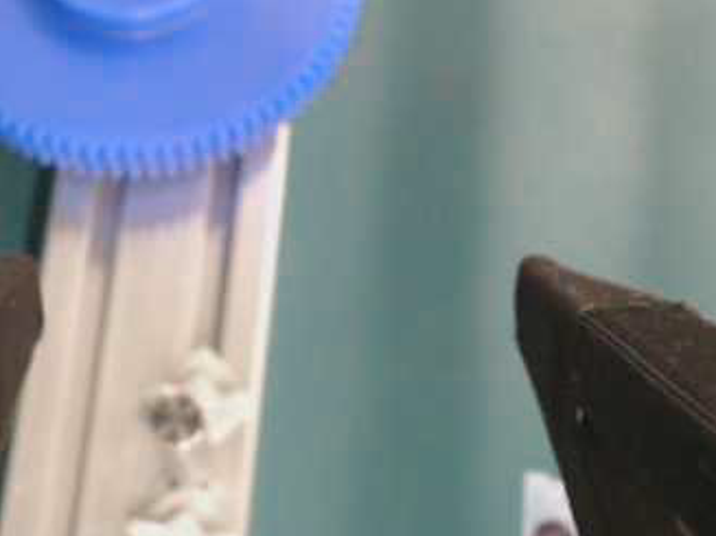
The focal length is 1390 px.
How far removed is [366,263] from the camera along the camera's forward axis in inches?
15.47

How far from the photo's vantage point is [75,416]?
1.126ft

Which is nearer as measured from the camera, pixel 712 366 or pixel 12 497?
pixel 712 366

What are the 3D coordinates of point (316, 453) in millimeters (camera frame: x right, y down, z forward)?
(-11, 49, 371)

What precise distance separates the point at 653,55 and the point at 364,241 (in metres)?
0.107

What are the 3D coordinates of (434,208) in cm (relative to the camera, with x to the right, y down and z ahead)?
(2.2, -1.7, 40.0)

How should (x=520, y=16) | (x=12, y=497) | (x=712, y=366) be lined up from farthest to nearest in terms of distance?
(x=520, y=16) > (x=12, y=497) > (x=712, y=366)

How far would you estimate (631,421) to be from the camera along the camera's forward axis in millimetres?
123

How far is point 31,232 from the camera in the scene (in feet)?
1.290

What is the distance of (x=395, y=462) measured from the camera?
37.2 centimetres

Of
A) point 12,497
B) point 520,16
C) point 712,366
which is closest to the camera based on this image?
point 712,366

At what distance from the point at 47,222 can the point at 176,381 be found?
7.4cm

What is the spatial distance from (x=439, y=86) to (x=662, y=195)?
0.073 meters

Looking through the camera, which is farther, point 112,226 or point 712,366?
point 112,226

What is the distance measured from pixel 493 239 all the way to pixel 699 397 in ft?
0.946

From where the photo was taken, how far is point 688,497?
10.9 centimetres

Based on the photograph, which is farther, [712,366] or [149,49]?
[149,49]

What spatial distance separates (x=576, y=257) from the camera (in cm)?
39.8

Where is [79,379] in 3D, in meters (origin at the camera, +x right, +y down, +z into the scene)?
(-0.069, 0.028, 0.346)

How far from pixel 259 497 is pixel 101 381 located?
5.3 centimetres

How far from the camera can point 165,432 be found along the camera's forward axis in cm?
33.0

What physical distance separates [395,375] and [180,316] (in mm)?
63

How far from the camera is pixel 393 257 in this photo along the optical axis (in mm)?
394
